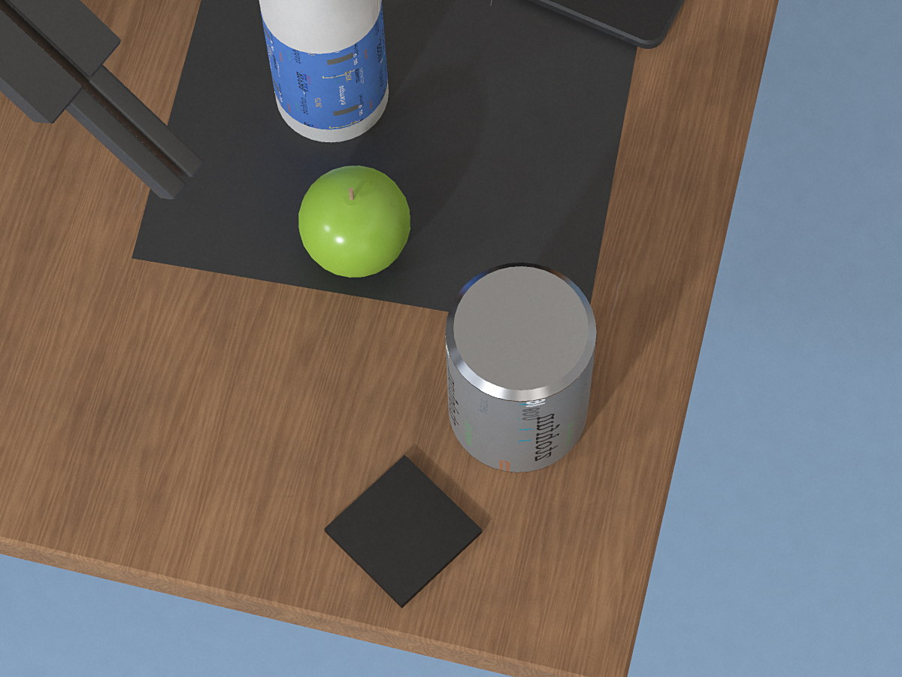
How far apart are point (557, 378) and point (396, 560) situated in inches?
5.69

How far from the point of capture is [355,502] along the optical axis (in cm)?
119.8

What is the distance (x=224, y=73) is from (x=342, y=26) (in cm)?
14.5

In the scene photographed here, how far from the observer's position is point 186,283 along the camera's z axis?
1254 mm

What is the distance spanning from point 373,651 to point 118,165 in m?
0.62

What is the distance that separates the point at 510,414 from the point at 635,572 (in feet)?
0.40

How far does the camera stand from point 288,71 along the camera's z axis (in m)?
1.23

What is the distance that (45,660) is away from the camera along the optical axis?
1.79m

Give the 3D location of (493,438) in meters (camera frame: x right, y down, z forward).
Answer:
(0.022, 0.051, 1.164)

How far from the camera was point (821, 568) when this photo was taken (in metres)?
1.81

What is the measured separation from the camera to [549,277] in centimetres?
113.1

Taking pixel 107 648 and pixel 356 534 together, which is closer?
pixel 356 534

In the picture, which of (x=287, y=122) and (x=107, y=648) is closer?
(x=287, y=122)

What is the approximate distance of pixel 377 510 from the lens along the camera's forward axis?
119.6 centimetres

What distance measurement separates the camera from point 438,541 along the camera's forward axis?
3.900 feet

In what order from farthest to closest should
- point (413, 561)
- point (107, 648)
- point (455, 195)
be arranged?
point (107, 648)
point (455, 195)
point (413, 561)

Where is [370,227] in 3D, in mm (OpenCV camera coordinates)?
(-43, -58, 1209)
